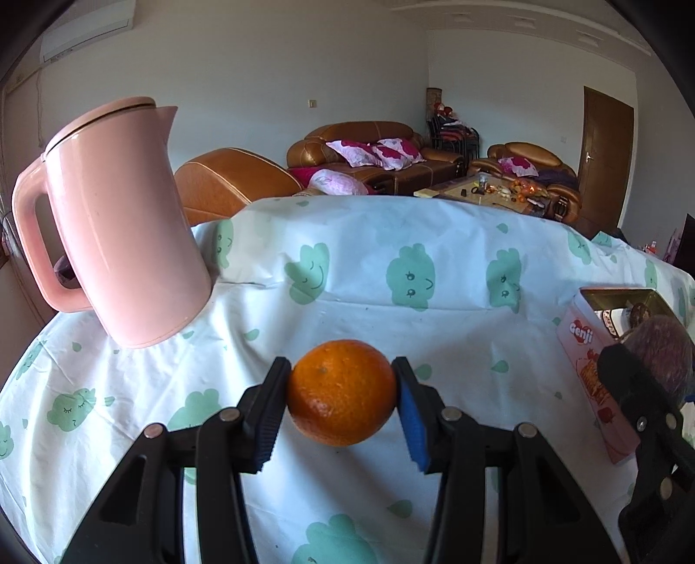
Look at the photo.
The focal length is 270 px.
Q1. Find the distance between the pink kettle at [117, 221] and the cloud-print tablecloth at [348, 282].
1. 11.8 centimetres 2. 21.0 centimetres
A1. 2. 21.0 centimetres

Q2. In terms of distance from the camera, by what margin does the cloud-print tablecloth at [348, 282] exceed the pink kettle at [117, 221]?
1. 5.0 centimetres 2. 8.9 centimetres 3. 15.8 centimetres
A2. 2. 8.9 centimetres

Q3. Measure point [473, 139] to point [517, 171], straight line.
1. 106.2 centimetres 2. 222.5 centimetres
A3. 1. 106.2 centimetres

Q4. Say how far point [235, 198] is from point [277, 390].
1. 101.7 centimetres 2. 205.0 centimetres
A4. 1. 101.7 centimetres

